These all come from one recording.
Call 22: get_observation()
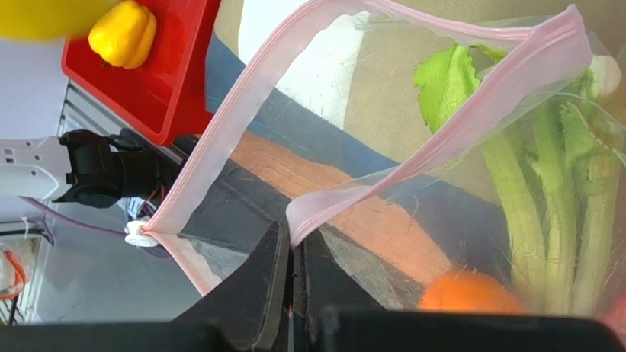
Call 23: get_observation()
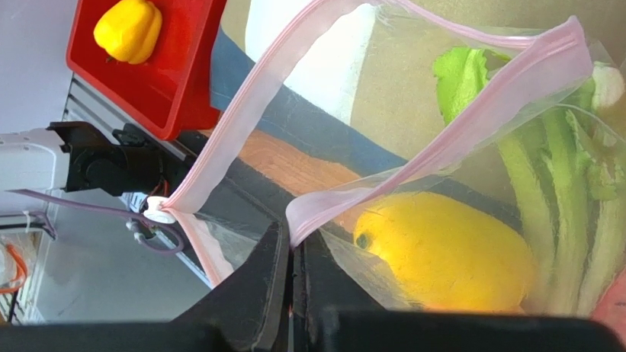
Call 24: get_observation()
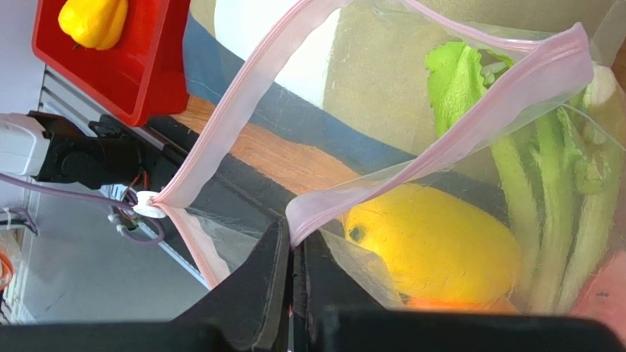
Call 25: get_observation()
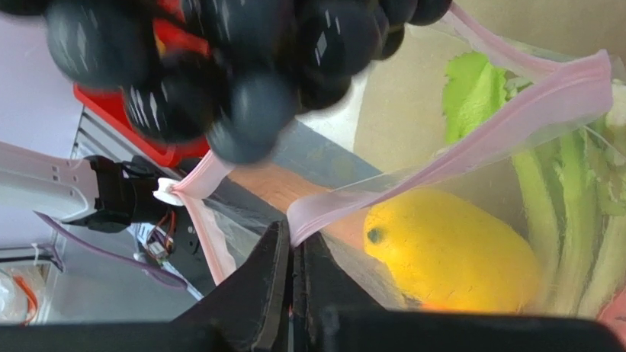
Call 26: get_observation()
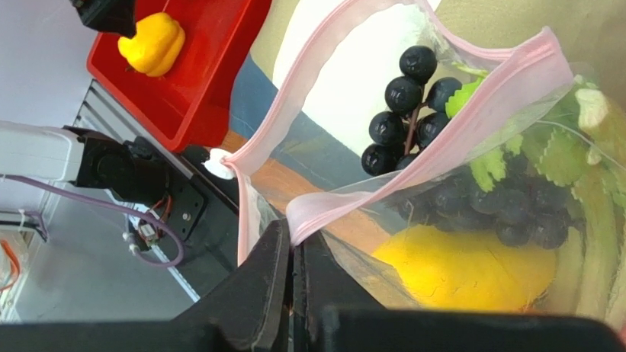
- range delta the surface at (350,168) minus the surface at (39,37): -16.0 inches
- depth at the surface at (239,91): 21.3 inches
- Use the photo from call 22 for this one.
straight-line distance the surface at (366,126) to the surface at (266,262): 9.0 inches
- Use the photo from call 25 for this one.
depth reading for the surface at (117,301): 30.5 inches
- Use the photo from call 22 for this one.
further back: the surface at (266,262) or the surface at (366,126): the surface at (366,126)
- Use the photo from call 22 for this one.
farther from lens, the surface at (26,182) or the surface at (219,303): the surface at (26,182)
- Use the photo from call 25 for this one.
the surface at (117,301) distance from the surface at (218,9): 30.4 inches
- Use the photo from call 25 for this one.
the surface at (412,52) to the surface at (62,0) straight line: 9.5 inches
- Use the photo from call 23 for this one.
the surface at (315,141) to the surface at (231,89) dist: 6.0 inches
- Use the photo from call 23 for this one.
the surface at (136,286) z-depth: 28.7 inches
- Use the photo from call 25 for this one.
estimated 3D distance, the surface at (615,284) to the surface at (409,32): 7.3 inches
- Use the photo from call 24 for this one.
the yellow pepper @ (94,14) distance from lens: 24.9 inches
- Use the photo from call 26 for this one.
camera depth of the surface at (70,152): 22.0 inches
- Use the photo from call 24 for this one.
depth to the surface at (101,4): 25.0 inches
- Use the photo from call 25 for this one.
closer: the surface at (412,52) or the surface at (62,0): the surface at (62,0)
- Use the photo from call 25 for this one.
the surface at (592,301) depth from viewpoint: 11.1 inches
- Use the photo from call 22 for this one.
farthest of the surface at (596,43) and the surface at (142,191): the surface at (142,191)
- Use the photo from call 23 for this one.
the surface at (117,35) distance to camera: 25.6 inches
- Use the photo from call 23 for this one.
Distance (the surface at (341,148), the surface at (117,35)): 17.2 inches
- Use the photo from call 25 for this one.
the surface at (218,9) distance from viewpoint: 3.9 inches
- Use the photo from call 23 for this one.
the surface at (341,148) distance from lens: 14.3 inches
